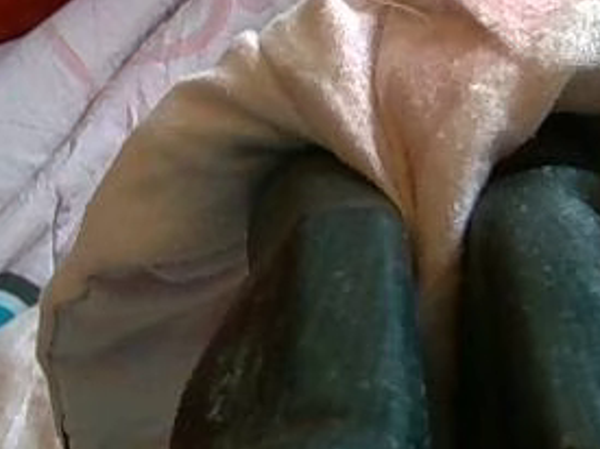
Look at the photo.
- Let me know the depth of the spot at (x=46, y=195). Answer in cm. A rough figure will do.
- 44 cm
- Could you estimate how far the spot at (x=60, y=140) is from the camera, in cm? A rough figure will do.
- 46 cm
- depth of the spot at (x=572, y=227)
Answer in cm. A rough figure will do.
- 7 cm
- Compute the norm of the vector from the spot at (x=160, y=77) to the spot at (x=572, y=227). Answer in cm. A rough figure will do.
- 43 cm
